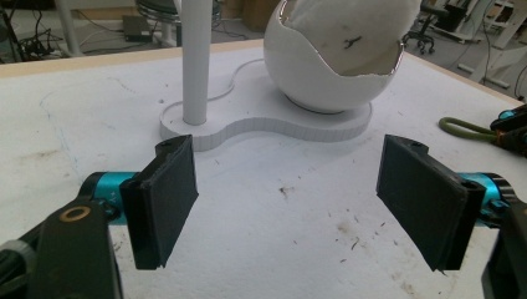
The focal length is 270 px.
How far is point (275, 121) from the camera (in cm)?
26.0
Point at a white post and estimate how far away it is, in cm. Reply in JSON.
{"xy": [194, 42], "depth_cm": 19.0}
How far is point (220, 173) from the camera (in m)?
0.209
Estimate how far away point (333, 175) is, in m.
0.233
